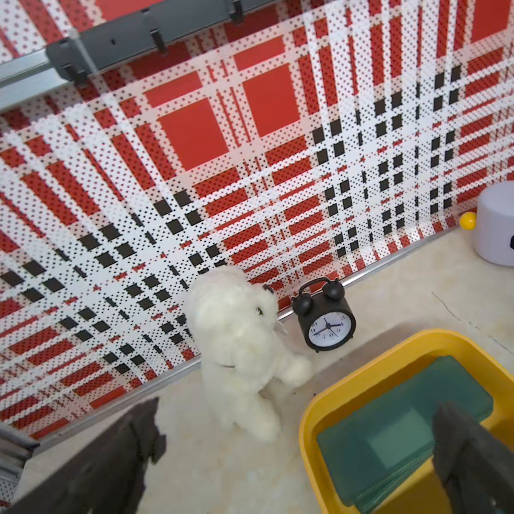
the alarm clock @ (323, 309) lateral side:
Right.
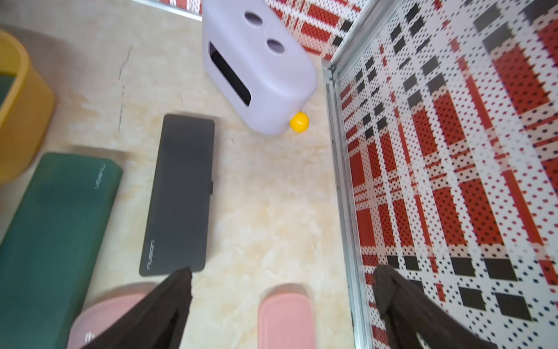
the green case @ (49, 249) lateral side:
Left.
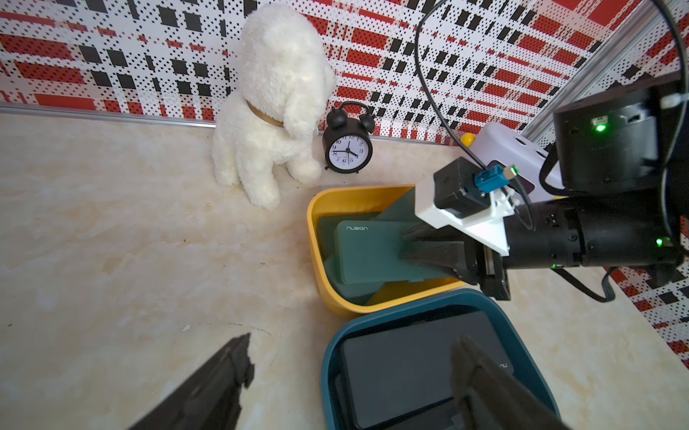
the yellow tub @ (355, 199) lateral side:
Right.
